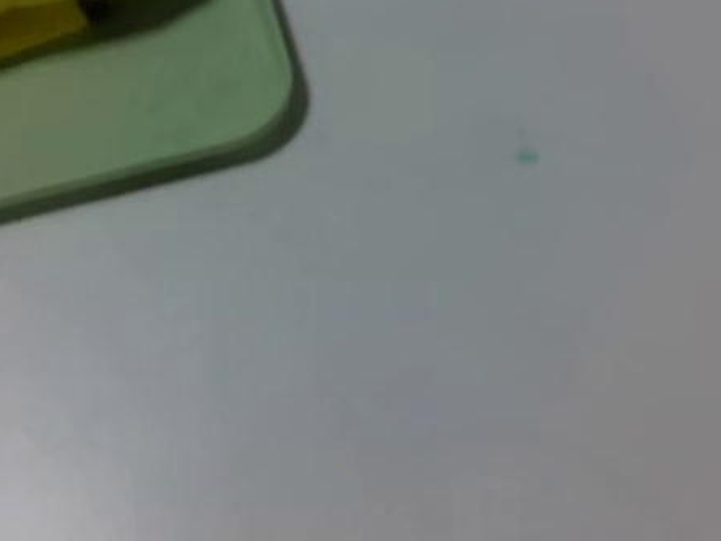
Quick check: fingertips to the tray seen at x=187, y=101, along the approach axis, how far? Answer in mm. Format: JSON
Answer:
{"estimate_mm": 226}
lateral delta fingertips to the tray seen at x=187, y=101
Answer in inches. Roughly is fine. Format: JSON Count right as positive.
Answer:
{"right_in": -2}
